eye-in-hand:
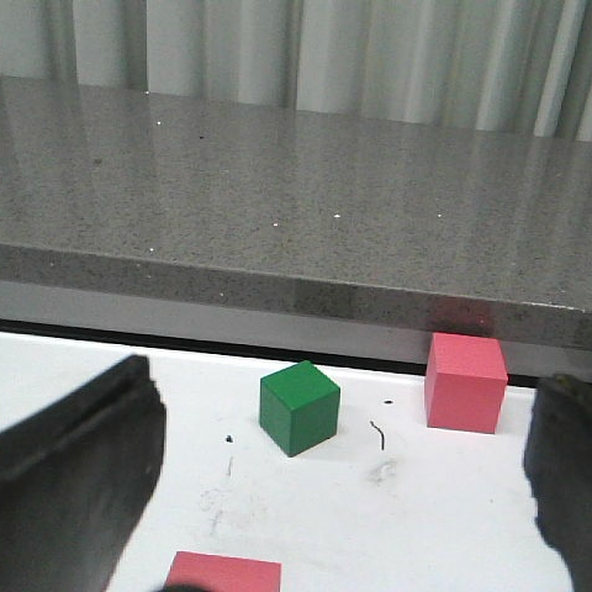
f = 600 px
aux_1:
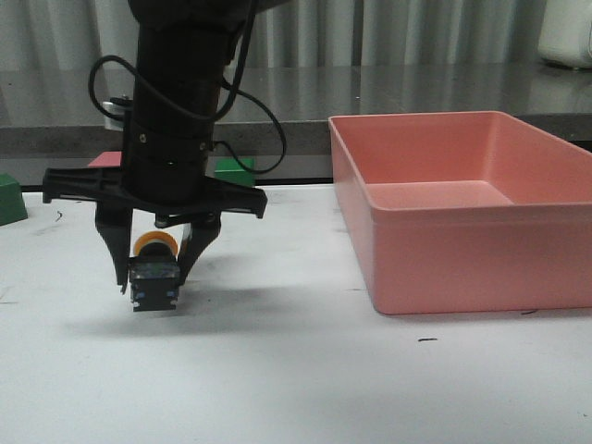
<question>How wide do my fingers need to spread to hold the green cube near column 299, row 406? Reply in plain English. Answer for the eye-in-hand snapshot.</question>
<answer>My estimate is 77 mm.</answer>
